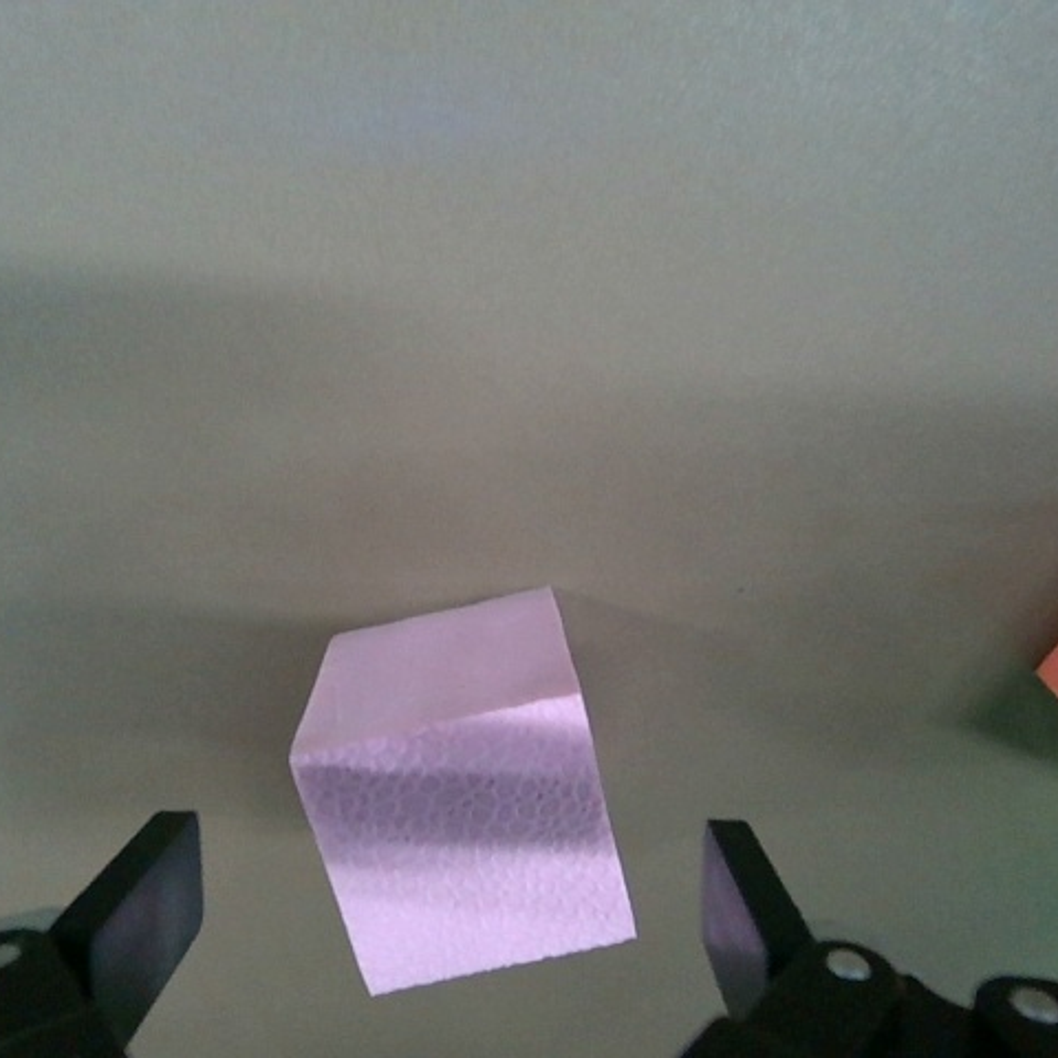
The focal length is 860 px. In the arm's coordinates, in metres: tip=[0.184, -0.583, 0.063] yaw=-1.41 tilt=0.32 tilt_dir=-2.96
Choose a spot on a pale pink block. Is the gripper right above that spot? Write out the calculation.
Pale pink block: pixel (444, 765)
Where the gripper would land: (454, 847)
Error right in the image ≈ -0.001 m
Error up in the image ≈ 0.018 m
Image right, in the arm's axes = (cos(yaw), sin(yaw)) = (cos(-1.41), sin(-1.41)) = (0.160, -0.987)
Image up, in the arm's axes = (-sin(yaw), cos(yaw)) = (0.987, 0.160)
Move = error right × image right + error up × image up = -0.001 × (0.160, -0.987) + 0.018 × (0.987, 0.160) = (0.018, 0.004) m
Goal = tip + move = (0.184, -0.583) + (0.018, 0.004) = (0.202, -0.579) m
Distance to move = √(0.018² + 0.004²) = 0.018 m
Lined up (within 0.02 m)? 0.018 < 0.02, so yes
